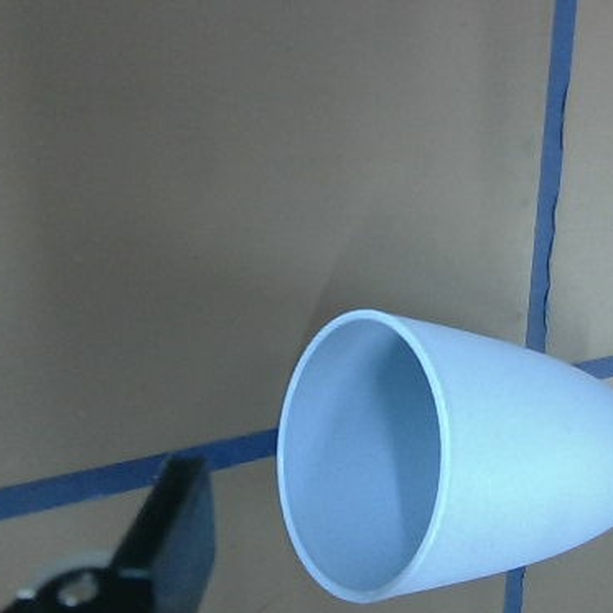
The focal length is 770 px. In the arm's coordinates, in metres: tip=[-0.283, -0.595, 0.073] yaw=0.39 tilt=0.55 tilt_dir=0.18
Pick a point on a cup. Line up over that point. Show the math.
Cup: at (506, 472)
Going straight down, the gripper lands at: (307, 363)
Error right in the picture ≈ 0.024 m
Error up in the picture ≈ -0.012 m
Picture right, in the arm's axes = (cos(yaw), sin(yaw)) = (cos(0.39), sin(0.39)) = (0.925, 0.380)
Picture up, in the arm's axes = (-sin(yaw), cos(yaw)) = (-0.380, 0.925)
Move = error right * picture right + error up * picture up = 0.024 * (0.925, 0.380) + (-0.012) * (-0.380, 0.925) = (0.027, -0.002) m
Goal = tip + move = (-0.283, -0.595) + (0.027, -0.002) = (-0.256, -0.597) m
Distance to move = sqrt(0.027^2 + (-0.002)^2) = 0.027 m
Lined up to begin with (within 0.02 m)? 0.027 >= 0.02, so no
